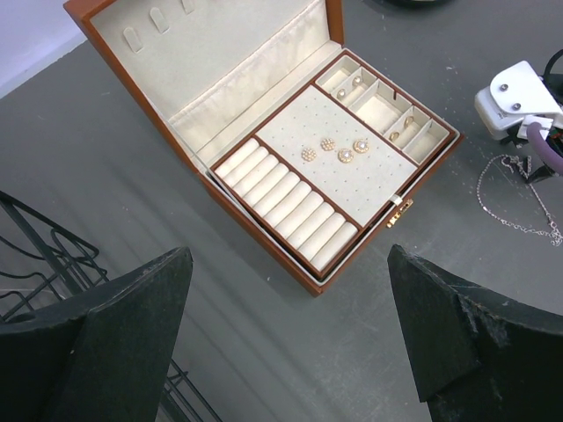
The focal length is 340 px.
1. i need the depth for the surface at (305, 80)
Give it in inches. Reply in plain English.
The distance between the camera and the surface at (305, 80) comes out to 15.2 in.
2. The surface at (403, 396) closer than 9.3 in to the lens? (yes/no)
No
3. distance from camera to the surface at (503, 382) (inches)? Reply in plain English.
The depth of the surface at (503, 382) is 2.7 in.
4. What's the camera depth reading for the surface at (243, 353) (inches)? Reply in plain English.
The estimated depth of the surface at (243, 353) from the camera is 14.2 in.
5. Say the depth of the surface at (286, 81). Give it in inches. Reply in plain English.
The z-distance from the camera to the surface at (286, 81) is 15.3 in.
6. How far does the camera sit from the surface at (543, 251) (inches)? Reply in plain English.
Seen from the camera, the surface at (543, 251) lies at a depth of 15.3 in.
7. Estimate the camera's range to the surface at (30, 277). Give it in inches. Reply in plain English.
The distance between the camera and the surface at (30, 277) comes out to 15.0 in.
